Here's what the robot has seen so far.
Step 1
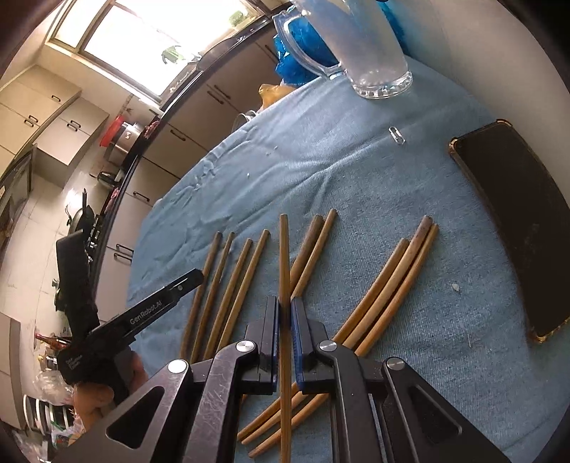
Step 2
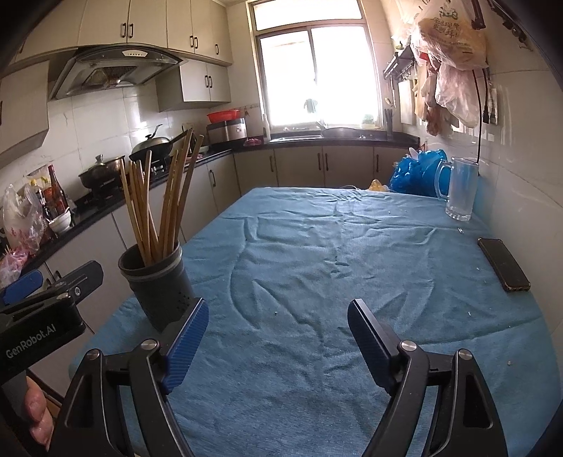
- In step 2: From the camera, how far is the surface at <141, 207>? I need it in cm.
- About 23.7 centimetres
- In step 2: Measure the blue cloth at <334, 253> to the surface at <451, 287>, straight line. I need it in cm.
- About 20.4 centimetres
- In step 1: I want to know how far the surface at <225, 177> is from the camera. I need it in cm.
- About 30.7 centimetres
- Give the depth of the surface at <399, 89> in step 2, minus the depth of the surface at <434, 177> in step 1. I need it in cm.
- 106.5 centimetres
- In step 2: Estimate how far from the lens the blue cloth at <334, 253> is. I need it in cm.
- About 34.9 centimetres
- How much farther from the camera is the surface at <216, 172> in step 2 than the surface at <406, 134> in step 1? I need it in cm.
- 129.4 centimetres
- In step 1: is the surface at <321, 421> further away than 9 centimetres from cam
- Yes
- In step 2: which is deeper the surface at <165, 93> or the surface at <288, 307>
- The surface at <165, 93>
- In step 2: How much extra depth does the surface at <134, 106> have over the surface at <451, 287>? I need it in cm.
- About 88.8 centimetres
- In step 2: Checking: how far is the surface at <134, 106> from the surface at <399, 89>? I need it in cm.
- About 208.2 centimetres
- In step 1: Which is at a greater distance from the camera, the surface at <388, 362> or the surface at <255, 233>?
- The surface at <255, 233>
